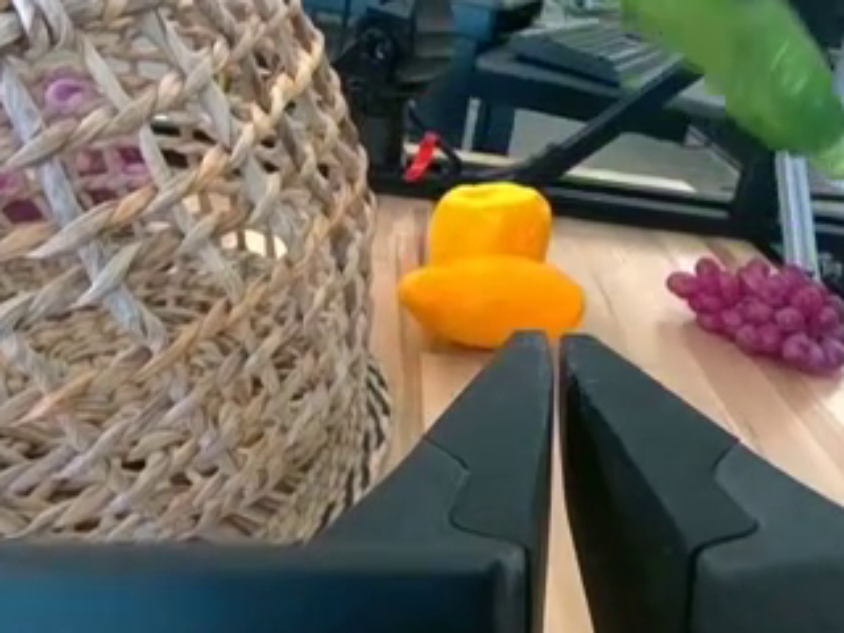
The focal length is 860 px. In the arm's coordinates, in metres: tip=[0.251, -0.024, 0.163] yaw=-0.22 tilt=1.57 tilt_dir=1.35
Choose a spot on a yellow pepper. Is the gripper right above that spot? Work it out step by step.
Yellow pepper: at (452, 304)
Where the gripper would land: below the image
Offset right in the image: about -0.004 m
Offset up in the image: about 0.286 m
Image right, in the arm's axes = (cos(yaw), sin(yaw)) = (cos(-0.22), sin(-0.22)) = (0.976, -0.218)
Image up, in the arm's axes = (-sin(yaw), cos(yaw)) = (0.218, 0.976)
Move = offset right * image right + offset up * image up = -0.004 * (0.976, -0.218) + 0.286 * (0.218, 0.976) = (0.058, 0.280) m
Goal = tip + move = (0.251, -0.024) + (0.058, 0.280) = (0.309, 0.256) m
Distance to move = sqrt(0.058^2 + 0.280^2) = 0.286 m
Lined up (within 0.02 m)? 0.286 >= 0.02, so no
